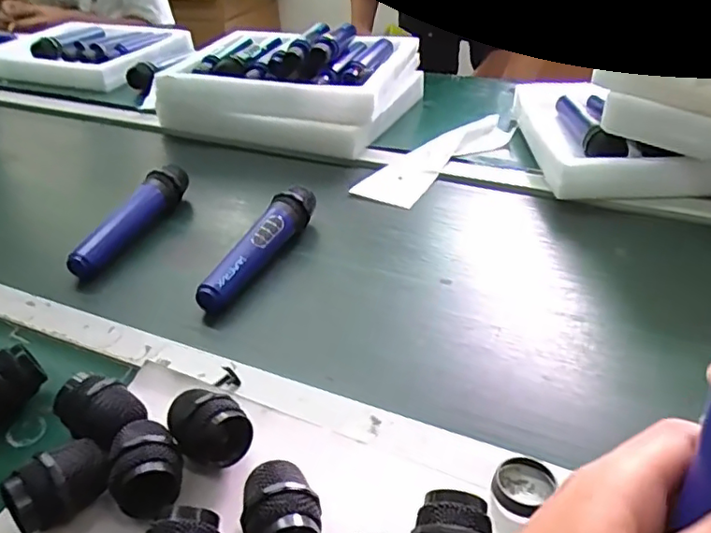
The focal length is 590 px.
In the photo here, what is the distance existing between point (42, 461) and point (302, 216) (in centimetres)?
37.4

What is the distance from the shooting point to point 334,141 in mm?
844

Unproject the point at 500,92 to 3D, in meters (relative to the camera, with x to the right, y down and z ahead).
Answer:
(0.267, -0.320, 1.073)

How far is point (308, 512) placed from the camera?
13.85 inches

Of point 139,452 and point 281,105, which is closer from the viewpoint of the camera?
point 139,452

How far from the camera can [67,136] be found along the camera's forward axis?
1.493 m

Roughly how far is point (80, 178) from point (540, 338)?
1.365 m

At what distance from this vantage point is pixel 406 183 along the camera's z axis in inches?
30.60

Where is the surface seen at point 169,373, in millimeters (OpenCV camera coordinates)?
(-159, 92, 502)

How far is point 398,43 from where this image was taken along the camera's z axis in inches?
40.24

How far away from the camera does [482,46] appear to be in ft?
6.111

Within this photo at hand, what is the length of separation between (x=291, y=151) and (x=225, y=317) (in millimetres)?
402

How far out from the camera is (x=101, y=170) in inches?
63.92

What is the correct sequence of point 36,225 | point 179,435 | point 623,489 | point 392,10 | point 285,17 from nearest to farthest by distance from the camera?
1. point 623,489
2. point 179,435
3. point 36,225
4. point 392,10
5. point 285,17

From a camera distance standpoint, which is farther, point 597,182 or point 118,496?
point 597,182

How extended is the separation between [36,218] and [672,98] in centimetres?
131.6

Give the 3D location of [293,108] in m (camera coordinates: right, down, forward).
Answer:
(-0.091, -0.230, 0.855)

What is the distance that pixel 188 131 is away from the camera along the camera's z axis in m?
0.952

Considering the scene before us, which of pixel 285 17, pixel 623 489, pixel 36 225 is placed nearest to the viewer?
pixel 623 489

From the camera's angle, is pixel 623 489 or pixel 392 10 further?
pixel 392 10

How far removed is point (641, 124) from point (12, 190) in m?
1.159

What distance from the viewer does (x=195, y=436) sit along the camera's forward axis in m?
0.406

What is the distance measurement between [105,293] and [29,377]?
217 mm
